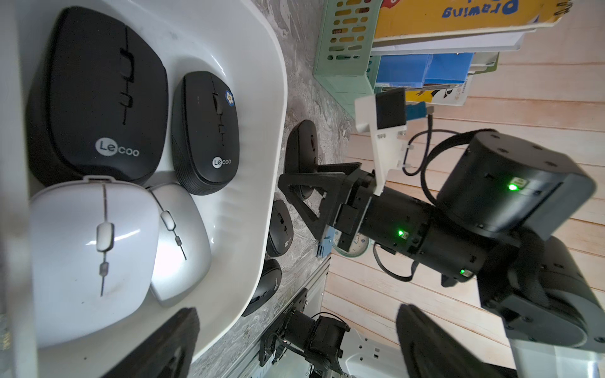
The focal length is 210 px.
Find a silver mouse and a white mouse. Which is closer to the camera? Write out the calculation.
Silver mouse: pixel (182, 242), depth ≈ 17.6 cm
White mouse: pixel (89, 249), depth ≈ 10.4 cm
Depths: 10.4 < 17.6
Closer: white mouse
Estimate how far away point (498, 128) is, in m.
0.528
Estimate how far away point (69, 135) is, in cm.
10.3
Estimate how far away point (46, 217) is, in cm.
9.1
